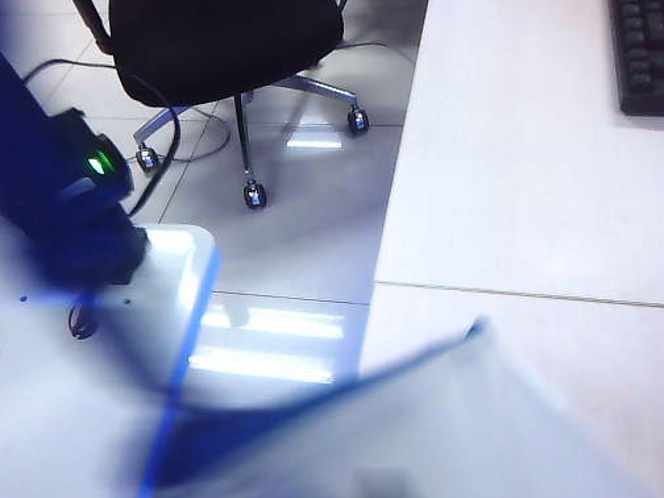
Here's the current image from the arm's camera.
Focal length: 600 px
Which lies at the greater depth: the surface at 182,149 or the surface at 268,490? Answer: surface at 182,149
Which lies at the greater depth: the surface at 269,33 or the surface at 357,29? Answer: surface at 357,29
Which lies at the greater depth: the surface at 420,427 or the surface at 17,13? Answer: surface at 17,13
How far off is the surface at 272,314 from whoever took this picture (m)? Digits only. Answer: 1.37
